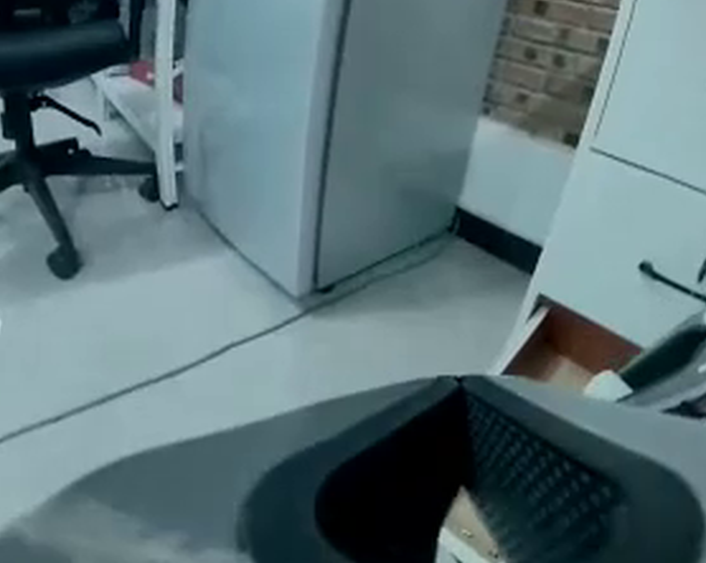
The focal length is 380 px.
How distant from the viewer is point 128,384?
0.600 metres

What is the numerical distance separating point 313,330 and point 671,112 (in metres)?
0.650

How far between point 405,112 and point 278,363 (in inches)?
19.87

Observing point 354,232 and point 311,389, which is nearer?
point 311,389

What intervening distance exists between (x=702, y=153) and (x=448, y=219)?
793 millimetres

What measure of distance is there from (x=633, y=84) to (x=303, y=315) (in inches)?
26.14

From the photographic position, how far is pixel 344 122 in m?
0.592

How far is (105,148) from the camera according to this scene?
130.6cm

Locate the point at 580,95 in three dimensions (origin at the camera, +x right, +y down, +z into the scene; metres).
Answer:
(0.513, -0.415, 0.701)

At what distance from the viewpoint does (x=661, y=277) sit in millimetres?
296

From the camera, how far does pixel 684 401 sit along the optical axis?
165 millimetres

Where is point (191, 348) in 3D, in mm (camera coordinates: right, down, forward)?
(-273, 119, 674)

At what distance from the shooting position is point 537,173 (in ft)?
2.750

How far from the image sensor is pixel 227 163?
770 mm

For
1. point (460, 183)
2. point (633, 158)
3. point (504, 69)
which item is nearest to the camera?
point (633, 158)

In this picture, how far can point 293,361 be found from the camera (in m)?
0.678

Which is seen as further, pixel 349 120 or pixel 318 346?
pixel 318 346

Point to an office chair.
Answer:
[16,34]
